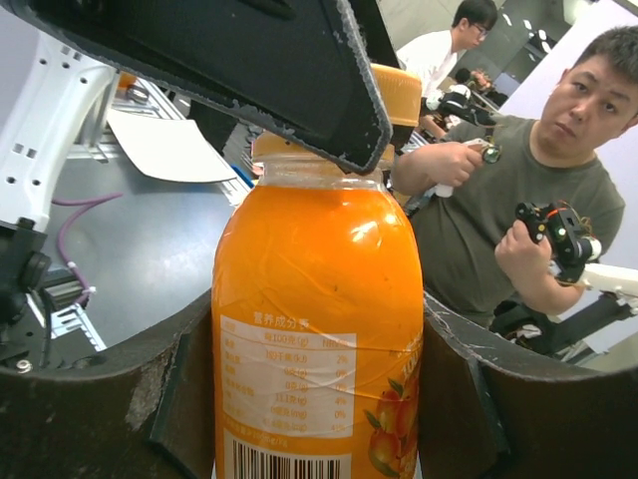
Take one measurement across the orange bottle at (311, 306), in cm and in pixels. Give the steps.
True size ≈ 5.3 cm
Edge pixels: (212, 306), (423, 306)
Size in pixels = 423 - 212 = 211 px
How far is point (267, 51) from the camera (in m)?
0.080
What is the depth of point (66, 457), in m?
0.030
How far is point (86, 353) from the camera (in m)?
0.451
